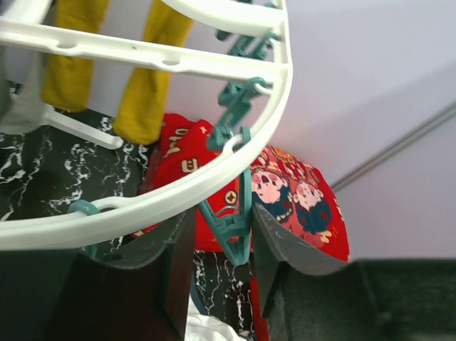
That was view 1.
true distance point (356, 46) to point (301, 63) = 0.13 metres
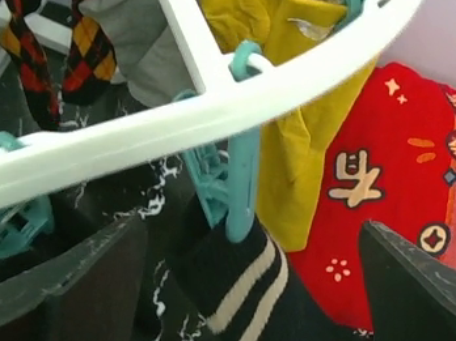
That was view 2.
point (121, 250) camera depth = 0.12 metres
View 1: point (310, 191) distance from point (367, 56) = 0.38 metres
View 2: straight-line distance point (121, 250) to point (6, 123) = 0.59 metres
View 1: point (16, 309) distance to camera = 0.03 metres
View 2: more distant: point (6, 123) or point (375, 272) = point (6, 123)
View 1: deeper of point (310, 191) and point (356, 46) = point (310, 191)
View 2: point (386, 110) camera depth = 0.58 metres
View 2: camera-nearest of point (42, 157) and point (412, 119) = point (42, 157)
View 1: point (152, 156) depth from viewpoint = 0.74 metres
